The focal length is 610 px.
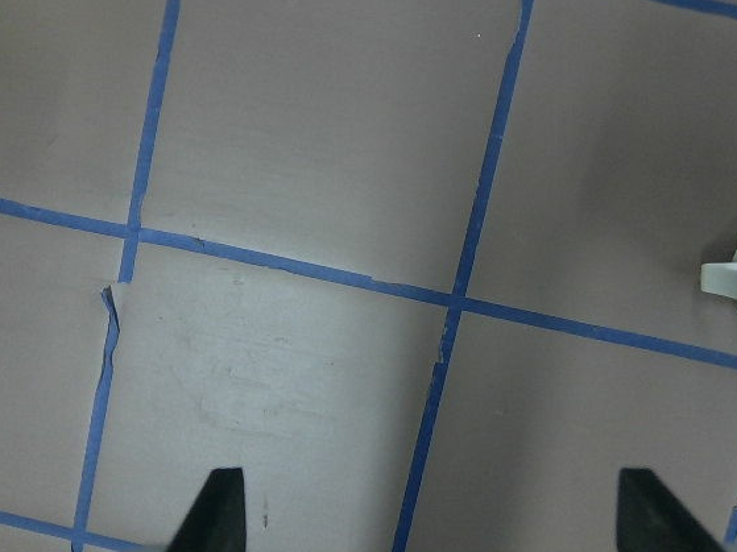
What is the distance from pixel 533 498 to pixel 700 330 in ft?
0.572

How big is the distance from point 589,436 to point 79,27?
1.553 feet

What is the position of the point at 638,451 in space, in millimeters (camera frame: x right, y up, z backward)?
(200, -130, -449)

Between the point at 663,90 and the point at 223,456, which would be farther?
the point at 223,456

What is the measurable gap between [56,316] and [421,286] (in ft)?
0.891

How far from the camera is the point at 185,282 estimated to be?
0.451m

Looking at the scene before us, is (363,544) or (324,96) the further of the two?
(363,544)

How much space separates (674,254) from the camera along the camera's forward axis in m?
0.432

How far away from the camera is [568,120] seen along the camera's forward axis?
16.71 inches

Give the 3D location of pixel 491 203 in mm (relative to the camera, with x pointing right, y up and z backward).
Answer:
(88, 52, -434)

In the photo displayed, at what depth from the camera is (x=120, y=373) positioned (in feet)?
1.512

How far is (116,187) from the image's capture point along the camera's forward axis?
0.445 metres

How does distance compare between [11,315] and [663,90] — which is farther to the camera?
[11,315]

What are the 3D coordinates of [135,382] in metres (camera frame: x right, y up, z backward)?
(-0.174, -0.080, -0.461)

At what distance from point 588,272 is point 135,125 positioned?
0.343 meters

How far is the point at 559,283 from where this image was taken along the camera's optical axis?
0.438 meters

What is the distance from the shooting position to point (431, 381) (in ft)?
1.479

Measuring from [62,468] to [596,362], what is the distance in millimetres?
409

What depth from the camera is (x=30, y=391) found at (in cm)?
46.6

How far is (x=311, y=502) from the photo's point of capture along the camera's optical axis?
46.6 cm

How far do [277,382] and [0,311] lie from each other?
21.3 centimetres
